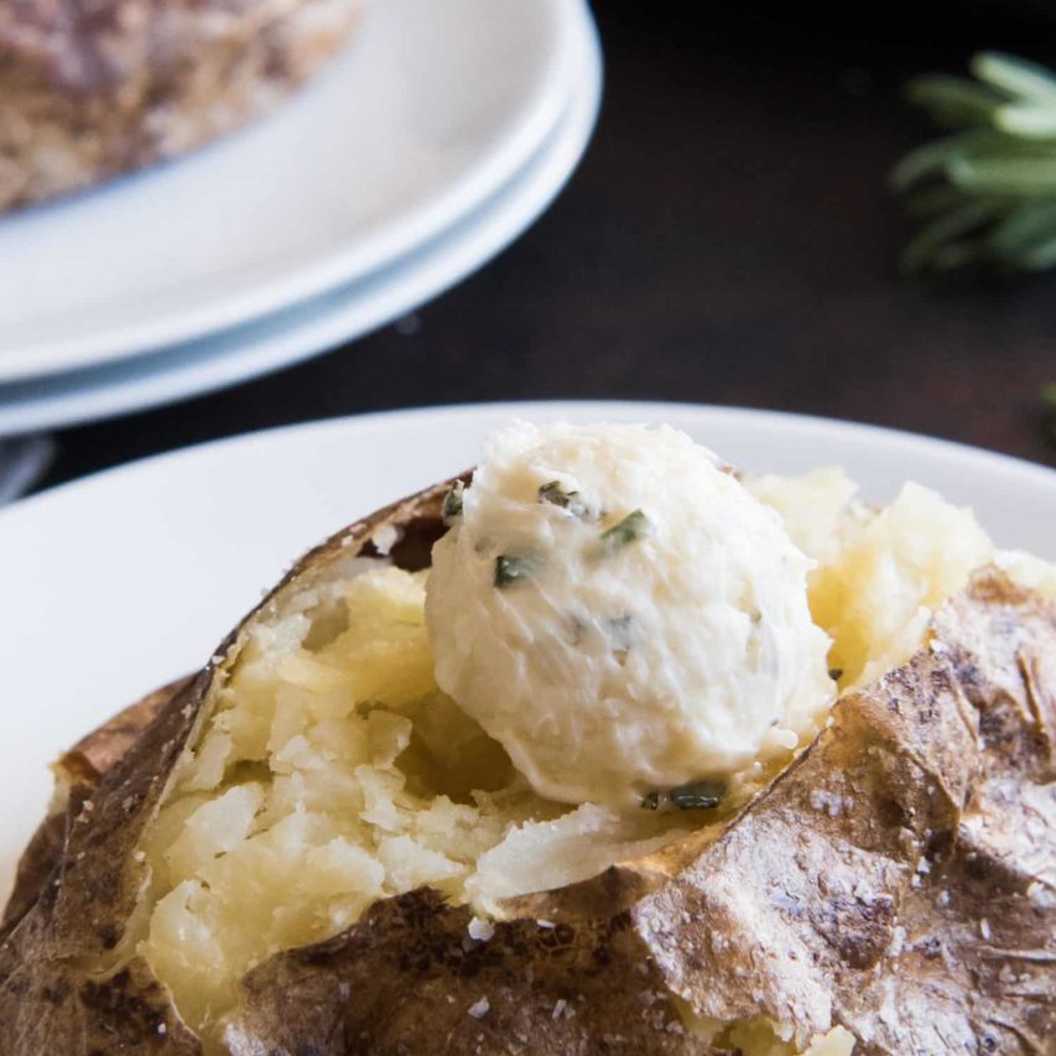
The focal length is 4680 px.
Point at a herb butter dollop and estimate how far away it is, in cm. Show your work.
Position in the image: (624, 617)
Opposite edges: (472, 478), (780, 760)
Size in the image = sqrt((780 - 472)^2 + (760 - 478)^2) = 418 px
True size: about 3.8 cm
Depth = focal length * true size / size in the image = 4680 * 3.8 / 418 = 42.5 cm
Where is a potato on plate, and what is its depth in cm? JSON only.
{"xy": [561, 899], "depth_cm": 42.8}
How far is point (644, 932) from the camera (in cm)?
42.6
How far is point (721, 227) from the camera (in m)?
0.685
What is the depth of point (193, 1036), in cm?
43.1
